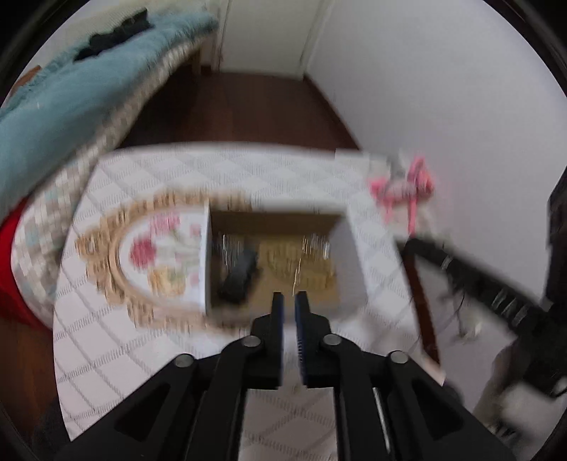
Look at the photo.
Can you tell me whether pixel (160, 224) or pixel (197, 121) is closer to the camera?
Pixel (160, 224)
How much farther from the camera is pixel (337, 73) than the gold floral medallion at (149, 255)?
39.2 inches
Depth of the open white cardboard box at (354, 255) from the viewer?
10.2 inches
